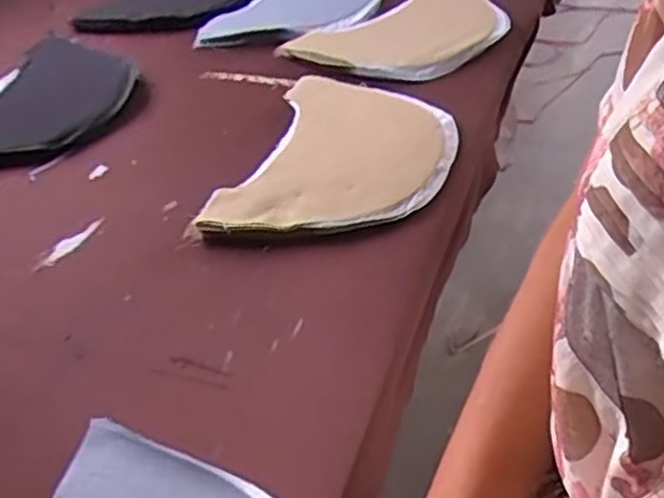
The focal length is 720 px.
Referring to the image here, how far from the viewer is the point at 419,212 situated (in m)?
0.674

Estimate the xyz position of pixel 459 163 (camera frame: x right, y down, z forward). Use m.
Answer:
(0.132, -0.088, 0.738)

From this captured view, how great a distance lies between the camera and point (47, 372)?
58.7 centimetres

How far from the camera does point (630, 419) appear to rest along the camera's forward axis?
0.261 meters

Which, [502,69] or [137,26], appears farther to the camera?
[137,26]

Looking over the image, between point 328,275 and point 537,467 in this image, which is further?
point 328,275

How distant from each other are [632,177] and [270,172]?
0.534 metres

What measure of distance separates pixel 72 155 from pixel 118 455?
1.420ft

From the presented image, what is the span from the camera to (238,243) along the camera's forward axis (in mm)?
676

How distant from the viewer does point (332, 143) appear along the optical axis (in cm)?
77.9

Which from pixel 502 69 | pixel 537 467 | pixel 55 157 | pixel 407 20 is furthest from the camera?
pixel 407 20

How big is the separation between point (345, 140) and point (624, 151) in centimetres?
55.4

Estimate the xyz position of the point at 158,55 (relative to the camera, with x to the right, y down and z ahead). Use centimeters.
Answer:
(-24.4, -27.2, 101.8)

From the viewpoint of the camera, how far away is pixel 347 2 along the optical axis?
1.036m

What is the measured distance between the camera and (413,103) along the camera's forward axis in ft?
2.653

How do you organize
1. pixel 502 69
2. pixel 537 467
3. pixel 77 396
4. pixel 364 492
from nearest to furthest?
pixel 537 467 < pixel 364 492 < pixel 77 396 < pixel 502 69

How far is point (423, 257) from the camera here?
2.066 feet

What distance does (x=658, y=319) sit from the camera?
0.769 ft

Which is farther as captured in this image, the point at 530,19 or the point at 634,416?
the point at 530,19

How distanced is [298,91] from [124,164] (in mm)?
220

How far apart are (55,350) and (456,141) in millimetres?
428

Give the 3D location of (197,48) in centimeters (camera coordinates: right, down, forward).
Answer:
(-19.0, -28.4, 102.3)

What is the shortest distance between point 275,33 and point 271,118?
149 mm
